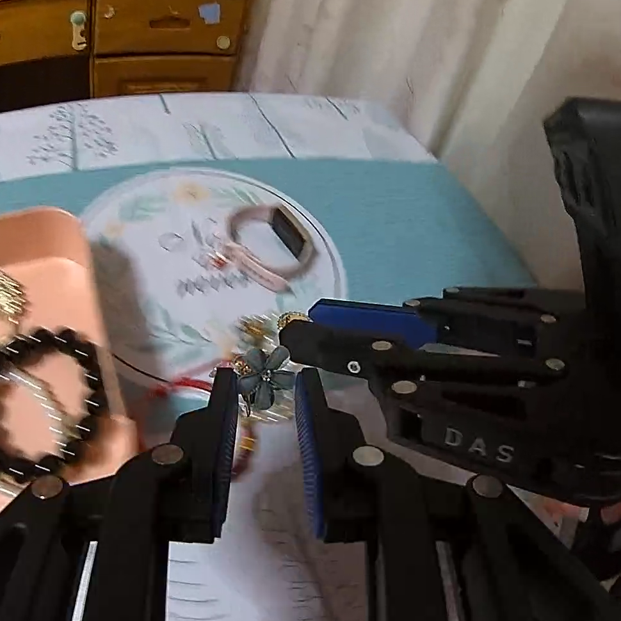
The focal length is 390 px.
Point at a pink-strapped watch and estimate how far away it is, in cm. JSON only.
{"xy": [285, 225], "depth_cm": 29.0}
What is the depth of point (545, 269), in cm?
34.4
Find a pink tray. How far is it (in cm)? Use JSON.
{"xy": [43, 236], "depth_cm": 22.7}
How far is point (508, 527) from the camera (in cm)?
5.0
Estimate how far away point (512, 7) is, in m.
0.303
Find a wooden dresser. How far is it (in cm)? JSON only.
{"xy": [14, 42], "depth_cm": 59.0}
